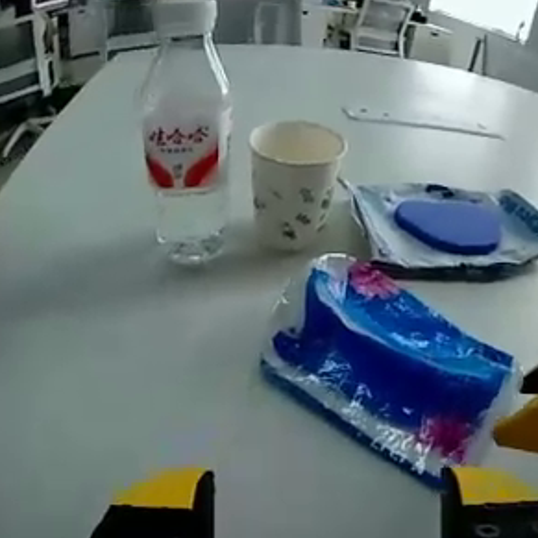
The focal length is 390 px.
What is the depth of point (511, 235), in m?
0.35
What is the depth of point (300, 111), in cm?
50.7
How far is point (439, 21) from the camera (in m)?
3.41
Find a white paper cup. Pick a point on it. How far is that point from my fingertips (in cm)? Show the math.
Where the fingertips would meet: at (320, 452), depth ≈ 12.4 cm
White paper cup: at (293, 171), depth ≈ 22.8 cm
Forward = object depth − fingertip depth = 22.8 − 12.4 = 10.4 cm
Right of the fingertips ≈ -1.9 cm
Down from the fingertips ≈ -13.0 cm
Total distance = √(forward² + right² + down²) = √(10.4² + (-1.9)² + (-13.0)²) = 16.8 cm
